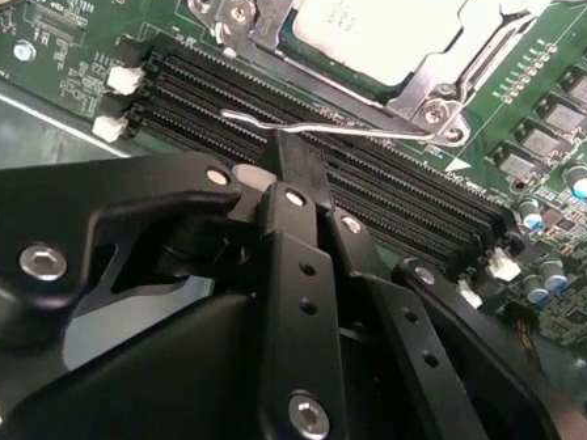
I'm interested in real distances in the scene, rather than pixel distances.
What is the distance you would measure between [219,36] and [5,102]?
0.087 m

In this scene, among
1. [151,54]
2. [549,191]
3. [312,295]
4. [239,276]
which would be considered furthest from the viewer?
[549,191]

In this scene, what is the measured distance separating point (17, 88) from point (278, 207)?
134mm

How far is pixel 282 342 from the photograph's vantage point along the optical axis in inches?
2.94

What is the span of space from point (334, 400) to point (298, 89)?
125mm

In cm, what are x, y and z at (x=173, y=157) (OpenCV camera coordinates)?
(-2.6, -1.3, 11.0)

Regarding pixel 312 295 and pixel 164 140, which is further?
pixel 164 140

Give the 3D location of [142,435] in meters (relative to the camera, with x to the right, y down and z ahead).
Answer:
(-0.018, 0.025, 0.061)

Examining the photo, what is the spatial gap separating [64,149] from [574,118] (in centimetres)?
17.2

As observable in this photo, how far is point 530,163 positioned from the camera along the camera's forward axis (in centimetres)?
17.8

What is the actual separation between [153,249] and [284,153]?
5.2 centimetres

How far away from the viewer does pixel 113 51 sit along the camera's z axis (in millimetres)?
174

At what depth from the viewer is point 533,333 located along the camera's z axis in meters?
0.234

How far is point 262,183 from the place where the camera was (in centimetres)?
13.0

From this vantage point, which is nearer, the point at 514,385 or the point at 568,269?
the point at 514,385

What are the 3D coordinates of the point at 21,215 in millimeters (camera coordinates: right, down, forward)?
(-40, -1, 74)

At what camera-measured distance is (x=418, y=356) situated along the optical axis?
0.088 m

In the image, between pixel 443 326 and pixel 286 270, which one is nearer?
pixel 286 270

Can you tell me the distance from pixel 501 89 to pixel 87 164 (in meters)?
0.134

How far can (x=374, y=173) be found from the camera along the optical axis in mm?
192

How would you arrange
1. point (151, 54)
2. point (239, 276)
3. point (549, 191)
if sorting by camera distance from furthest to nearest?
point (549, 191) > point (151, 54) > point (239, 276)

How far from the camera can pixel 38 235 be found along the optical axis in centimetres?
7.3

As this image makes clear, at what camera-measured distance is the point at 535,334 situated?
235 mm
